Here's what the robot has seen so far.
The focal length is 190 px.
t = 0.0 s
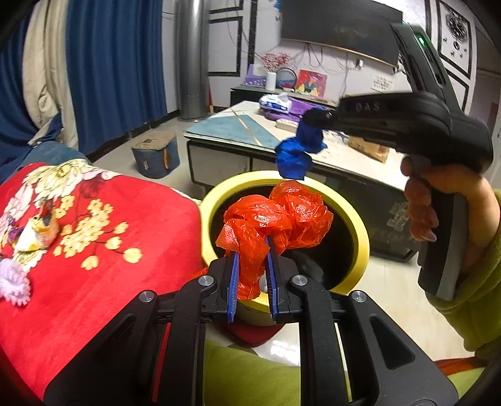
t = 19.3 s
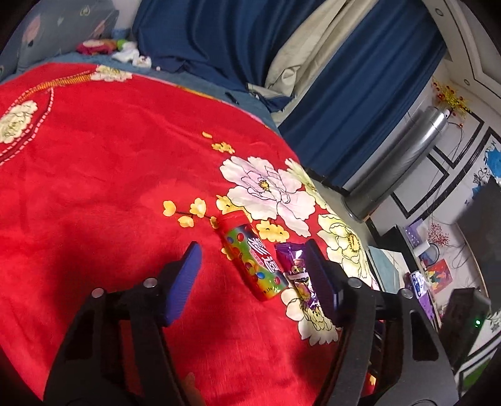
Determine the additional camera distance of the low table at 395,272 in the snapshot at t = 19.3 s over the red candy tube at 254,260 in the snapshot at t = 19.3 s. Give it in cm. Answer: roughly 61.5cm
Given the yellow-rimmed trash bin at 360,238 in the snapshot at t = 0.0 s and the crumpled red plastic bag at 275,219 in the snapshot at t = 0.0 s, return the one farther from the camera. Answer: the yellow-rimmed trash bin
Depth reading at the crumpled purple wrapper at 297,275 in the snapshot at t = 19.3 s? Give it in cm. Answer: roughly 19.9cm
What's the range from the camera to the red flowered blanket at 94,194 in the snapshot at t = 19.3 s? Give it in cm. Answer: roughly 12.7cm
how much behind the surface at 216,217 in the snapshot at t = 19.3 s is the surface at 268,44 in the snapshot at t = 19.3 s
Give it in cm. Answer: roughly 86.9cm
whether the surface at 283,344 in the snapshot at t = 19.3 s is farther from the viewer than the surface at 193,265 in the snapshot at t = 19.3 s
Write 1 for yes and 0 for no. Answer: 1
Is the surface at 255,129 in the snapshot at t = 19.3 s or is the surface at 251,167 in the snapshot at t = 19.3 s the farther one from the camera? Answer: the surface at 255,129 in the snapshot at t = 19.3 s
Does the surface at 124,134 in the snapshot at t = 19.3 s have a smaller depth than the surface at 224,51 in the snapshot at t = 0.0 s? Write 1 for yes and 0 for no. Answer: 1
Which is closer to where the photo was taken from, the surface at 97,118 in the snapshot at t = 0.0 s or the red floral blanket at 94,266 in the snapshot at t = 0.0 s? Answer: the red floral blanket at 94,266 in the snapshot at t = 0.0 s
